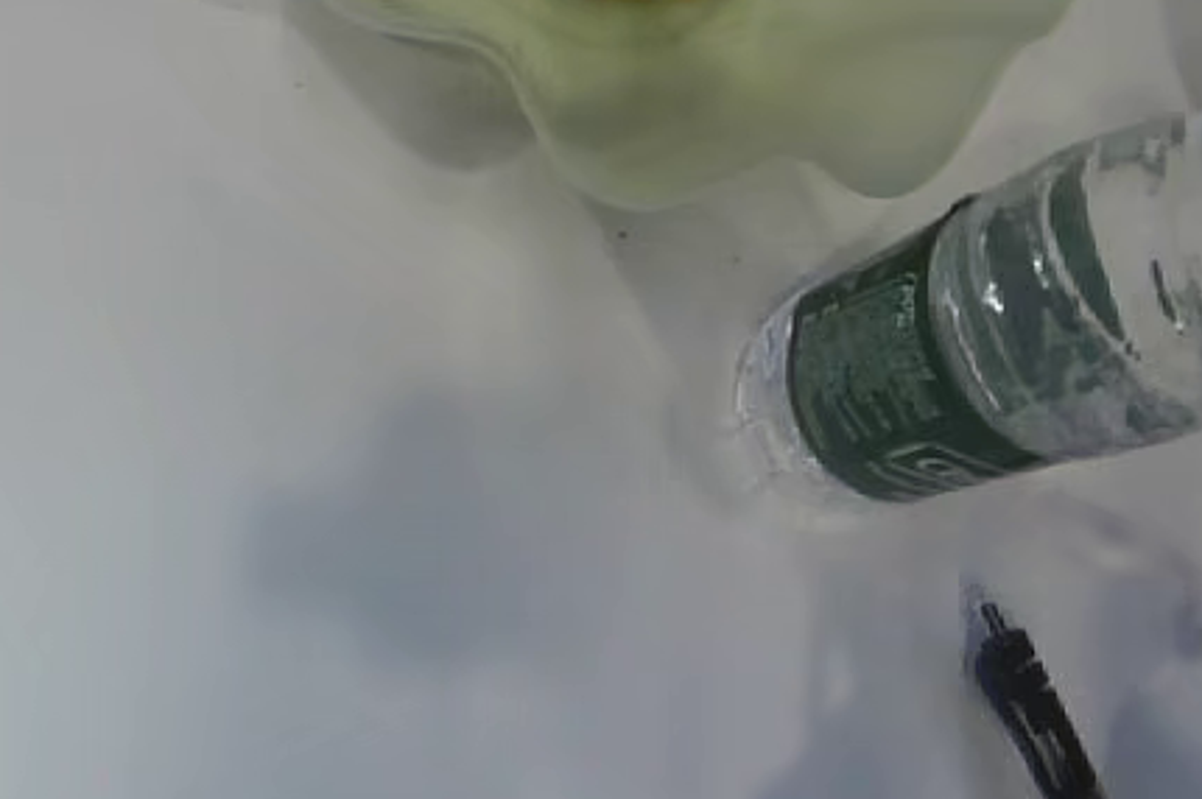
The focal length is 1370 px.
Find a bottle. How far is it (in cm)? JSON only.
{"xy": [1113, 300], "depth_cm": 25.1}
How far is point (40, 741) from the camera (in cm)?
29.2
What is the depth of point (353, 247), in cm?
32.7
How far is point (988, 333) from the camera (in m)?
0.271
